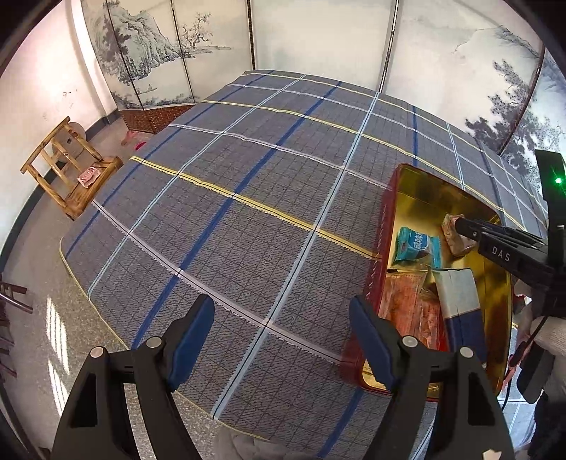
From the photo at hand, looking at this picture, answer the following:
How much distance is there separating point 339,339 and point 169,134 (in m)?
0.424

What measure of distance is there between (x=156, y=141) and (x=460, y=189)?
49.4cm

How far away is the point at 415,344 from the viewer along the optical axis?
0.066 meters

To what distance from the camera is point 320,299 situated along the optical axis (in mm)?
191

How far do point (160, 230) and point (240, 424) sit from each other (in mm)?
222

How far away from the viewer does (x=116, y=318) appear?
0.575ft

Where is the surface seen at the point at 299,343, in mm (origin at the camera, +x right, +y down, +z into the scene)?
(15, 89, 172)

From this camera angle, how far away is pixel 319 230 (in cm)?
22.7

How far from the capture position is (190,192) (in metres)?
0.258

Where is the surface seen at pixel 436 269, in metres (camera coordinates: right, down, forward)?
(0.153, 0.028, 0.174)

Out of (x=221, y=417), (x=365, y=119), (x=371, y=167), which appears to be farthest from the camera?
(x=365, y=119)

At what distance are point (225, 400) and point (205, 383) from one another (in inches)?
0.91

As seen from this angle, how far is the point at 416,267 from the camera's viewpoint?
20.0 cm

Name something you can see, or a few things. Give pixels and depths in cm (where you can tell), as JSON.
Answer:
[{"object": "wooden stool", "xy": [67, 166]}, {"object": "white-and-blue box", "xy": [458, 293], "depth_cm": 15.5}]

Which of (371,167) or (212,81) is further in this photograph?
(212,81)

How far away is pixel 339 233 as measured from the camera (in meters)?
0.225

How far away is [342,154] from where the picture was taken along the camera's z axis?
291 millimetres
